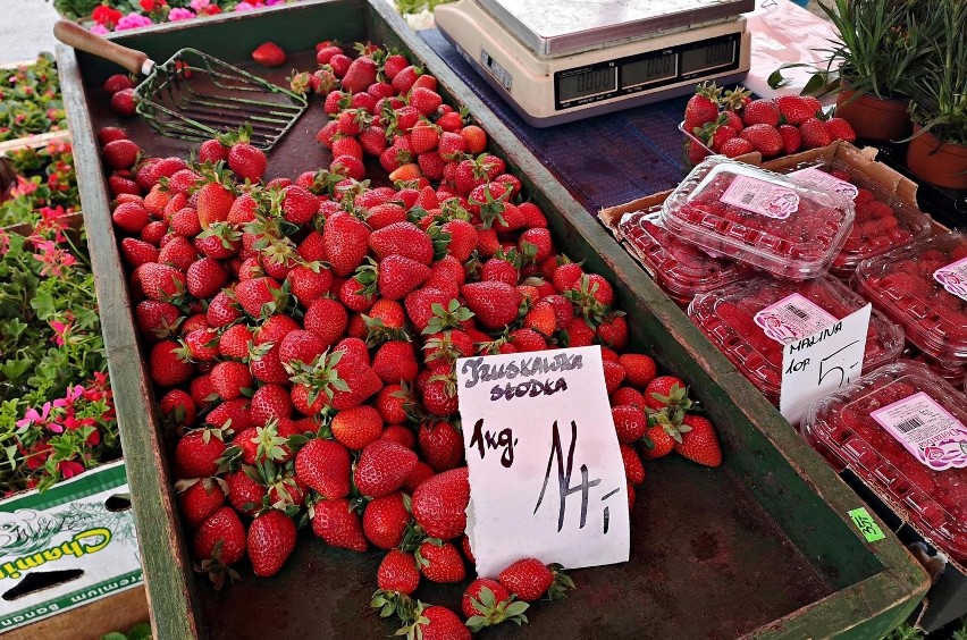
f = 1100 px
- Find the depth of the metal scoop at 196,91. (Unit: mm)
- It's roughly 1395 mm from the lens.
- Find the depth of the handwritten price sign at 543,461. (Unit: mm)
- It's roughly 820 mm from the lens.
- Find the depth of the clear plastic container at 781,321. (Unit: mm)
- It's roughly 954 mm from the lens.
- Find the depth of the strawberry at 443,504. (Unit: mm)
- It's roughly 800 mm from the lens.
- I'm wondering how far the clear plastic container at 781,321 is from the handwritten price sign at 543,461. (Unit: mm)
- Approximately 273 mm.
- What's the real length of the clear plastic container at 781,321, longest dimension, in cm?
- I'd put the clear plastic container at 781,321 at 18.4 cm.
